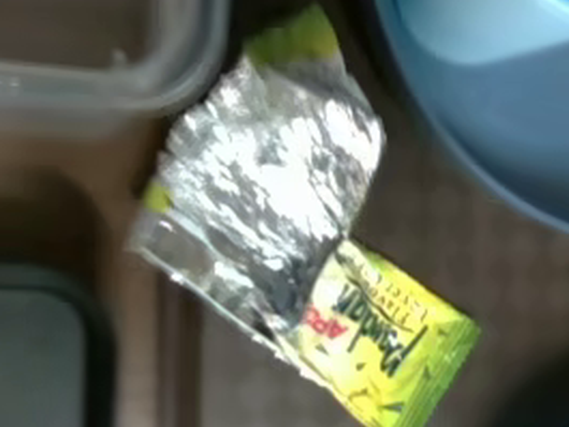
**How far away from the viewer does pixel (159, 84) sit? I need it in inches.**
9.5 in.

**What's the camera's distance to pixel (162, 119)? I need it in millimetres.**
242 mm.

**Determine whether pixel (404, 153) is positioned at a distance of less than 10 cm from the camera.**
Nope.

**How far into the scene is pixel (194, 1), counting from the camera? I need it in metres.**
0.247 m.

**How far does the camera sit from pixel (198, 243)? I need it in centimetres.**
21.8 cm.

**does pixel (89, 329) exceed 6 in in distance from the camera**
Yep.

